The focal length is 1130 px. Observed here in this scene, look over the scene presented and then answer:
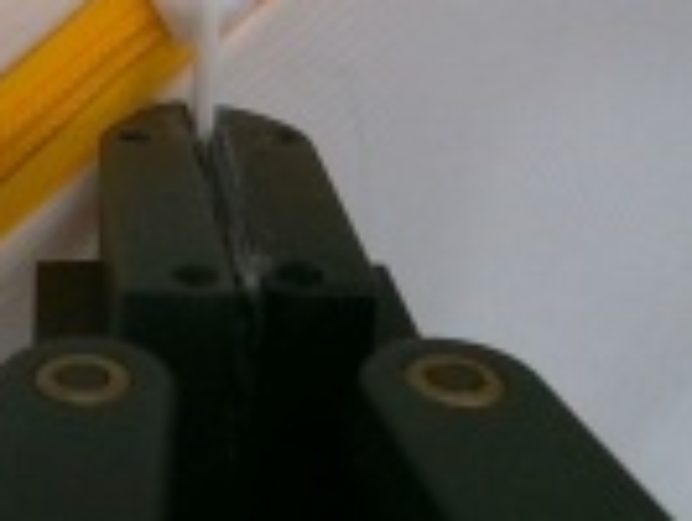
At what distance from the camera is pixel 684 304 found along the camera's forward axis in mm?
205

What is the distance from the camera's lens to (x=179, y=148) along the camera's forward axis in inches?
4.33

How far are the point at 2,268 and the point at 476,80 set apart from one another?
90 mm

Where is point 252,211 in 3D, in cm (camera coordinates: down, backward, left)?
(-0.4, -9.4, 0.8)

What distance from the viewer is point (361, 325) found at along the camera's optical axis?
84 millimetres

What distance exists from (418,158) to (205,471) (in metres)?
0.093

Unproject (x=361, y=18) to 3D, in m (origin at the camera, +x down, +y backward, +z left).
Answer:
(-0.035, -0.165, -0.002)

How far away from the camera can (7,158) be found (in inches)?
4.41

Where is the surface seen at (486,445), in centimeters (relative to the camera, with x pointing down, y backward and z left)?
(1.1, -7.1, -0.8)

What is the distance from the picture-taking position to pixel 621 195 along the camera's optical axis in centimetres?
19.6

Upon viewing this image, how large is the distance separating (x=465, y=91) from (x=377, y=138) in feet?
0.062

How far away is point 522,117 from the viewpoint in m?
0.184

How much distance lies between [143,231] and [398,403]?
0.027m

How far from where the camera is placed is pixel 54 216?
0.386 feet

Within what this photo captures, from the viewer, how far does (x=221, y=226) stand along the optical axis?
93 millimetres

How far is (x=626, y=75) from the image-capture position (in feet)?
0.651
